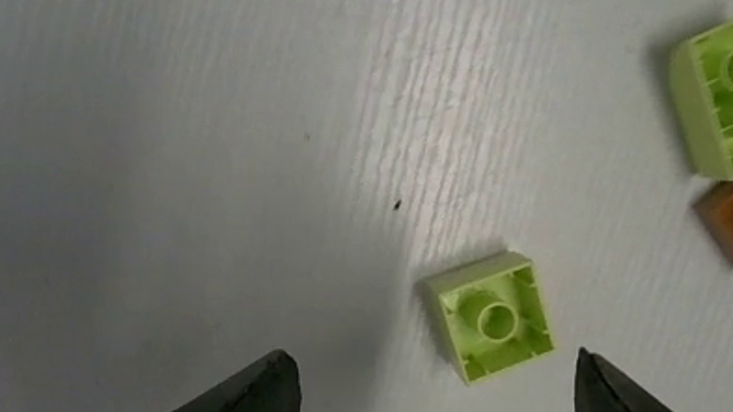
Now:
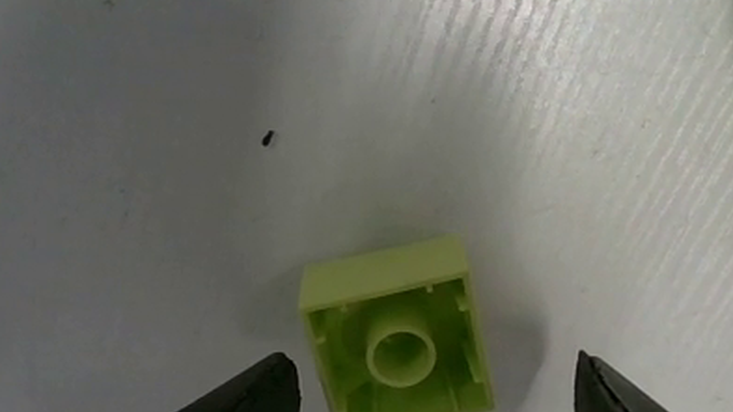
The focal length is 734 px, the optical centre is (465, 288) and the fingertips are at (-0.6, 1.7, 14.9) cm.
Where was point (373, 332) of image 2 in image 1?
[480, 307]
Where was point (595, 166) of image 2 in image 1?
[590, 201]
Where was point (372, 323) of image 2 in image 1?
[478, 301]
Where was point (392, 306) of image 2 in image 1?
[489, 290]
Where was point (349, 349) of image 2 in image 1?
[466, 319]
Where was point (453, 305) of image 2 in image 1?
[525, 287]
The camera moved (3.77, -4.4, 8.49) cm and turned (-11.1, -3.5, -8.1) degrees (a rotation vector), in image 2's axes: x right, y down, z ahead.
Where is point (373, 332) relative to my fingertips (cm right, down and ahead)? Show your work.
Same point in image 1: (480, 307)
Lens distortion: small
With the camera's turn undone = (480, 307) rotated by (11.1, 3.5, 8.1) degrees = (533, 169)
Parallax in y = 169 - 332 = -163 px
Pixels from centre = 169 - 288 = -119 px
Depth = (focal length * move down - pixels from centre * move ahead) / parallax = (734 * (-4.4) - (-119) * 8.49) / (-163) = (-3229.6 - (-1010.31)) / (-163) = -2219.29 / (-163) = 13.6 cm
Right of the camera = (x - centre x) * depth / focal length = (373 - 465) * 13.6 / 734 = -1.7 cm
Down from the camera = (y - centre y) * depth / focal length = (332 - 288) * 13.6 / 734 = 0.8 cm
From the fingertips = (right, down, depth) - fingertips = (-1.7, 0.8, 13.6) - (-0.6, 1.7, 14.9) = (-1.1, -0.9, -1.3) cm
Would closing now pinch that exact spot? maybe
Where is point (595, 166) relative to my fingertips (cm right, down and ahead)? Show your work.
Same point in image 1: (590, 201)
Lens distortion: small
With the camera's turn undone = (590, 201) rotated by (11.1, 3.5, 8.1) degrees = (665, 73)
Parallax in y = 73 - 166 = -93 px
Pixels from centre = 73 - 288 = -215 px
Depth = (focal length * move down - pixels from centre * move ahead) / parallax = (734 * (-4.4) - (-215) * 8.49) / (-93) = (-3229.6 - (-1825.35)) / (-93) = -1404.25 / (-93) = 15.1 cm
Right of the camera = (x - centre x) * depth / focal length = (595 - 465) * 15.1 / 734 = 2.7 cm
Down from the camera = (y - centre y) * depth / focal length = (166 - 288) * 15.1 / 734 = -2.5 cm
From the fingertips = (right, down, depth) - fingertips = (2.7, -2.5, 15.1) - (-0.6, 1.7, 14.9) = (3.3, -4.2, 0.2) cm
Would closing now pinch that exact spot? no
